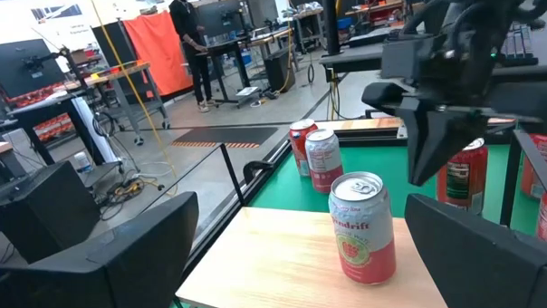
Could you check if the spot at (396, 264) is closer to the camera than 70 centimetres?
Yes
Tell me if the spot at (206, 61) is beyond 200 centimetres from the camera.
Yes
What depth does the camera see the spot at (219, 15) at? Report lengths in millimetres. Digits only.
4014
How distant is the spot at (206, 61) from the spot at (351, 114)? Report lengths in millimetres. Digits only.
2510
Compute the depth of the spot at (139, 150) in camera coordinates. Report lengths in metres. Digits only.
3.860
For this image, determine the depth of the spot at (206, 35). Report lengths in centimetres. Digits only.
400.0
